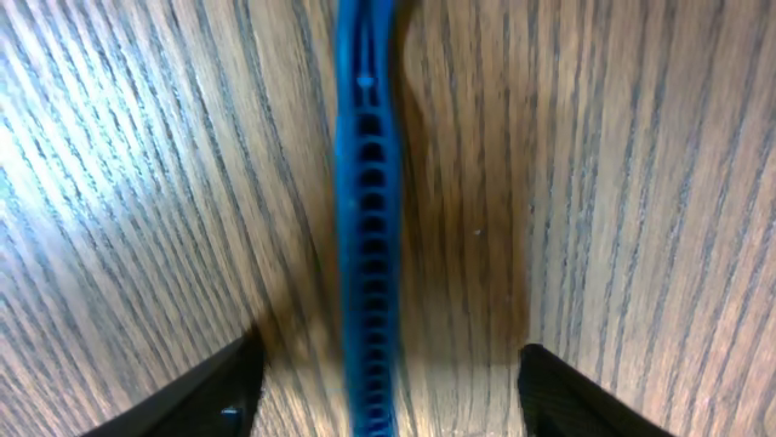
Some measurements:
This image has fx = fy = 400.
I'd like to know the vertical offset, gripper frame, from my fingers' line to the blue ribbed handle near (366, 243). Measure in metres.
0.031 metres up

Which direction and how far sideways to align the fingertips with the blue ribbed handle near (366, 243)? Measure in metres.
0.004 metres left

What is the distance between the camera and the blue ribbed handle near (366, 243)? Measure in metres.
Roughly 0.083 metres

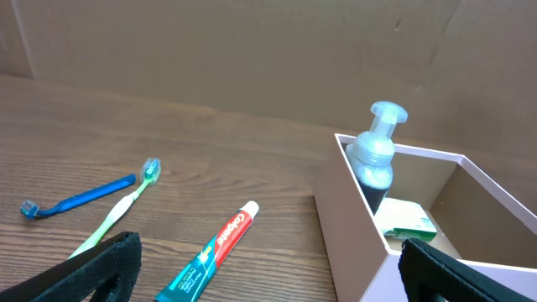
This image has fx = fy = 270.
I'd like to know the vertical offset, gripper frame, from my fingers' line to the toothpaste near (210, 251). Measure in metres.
0.134 metres down

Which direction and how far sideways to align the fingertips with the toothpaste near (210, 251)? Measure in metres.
0.058 metres left

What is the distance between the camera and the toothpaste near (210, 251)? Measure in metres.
Roughly 0.269 metres

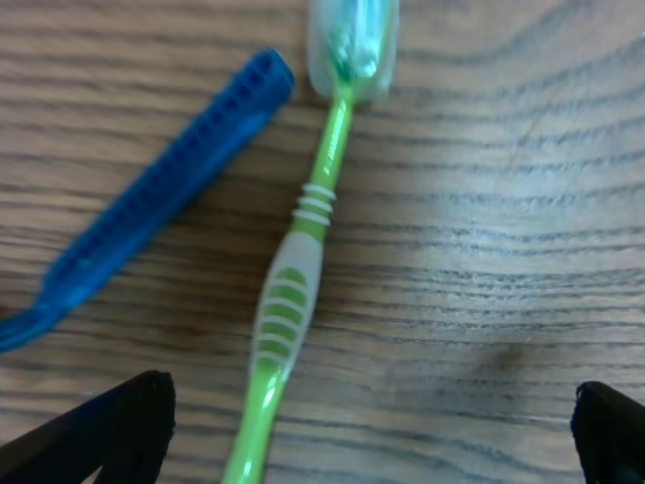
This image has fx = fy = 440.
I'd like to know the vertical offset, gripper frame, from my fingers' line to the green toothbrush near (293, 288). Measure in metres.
0.014 metres up

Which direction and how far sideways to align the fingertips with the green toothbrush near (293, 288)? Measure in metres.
0.019 metres left

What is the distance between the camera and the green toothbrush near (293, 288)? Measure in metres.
Roughly 0.109 metres

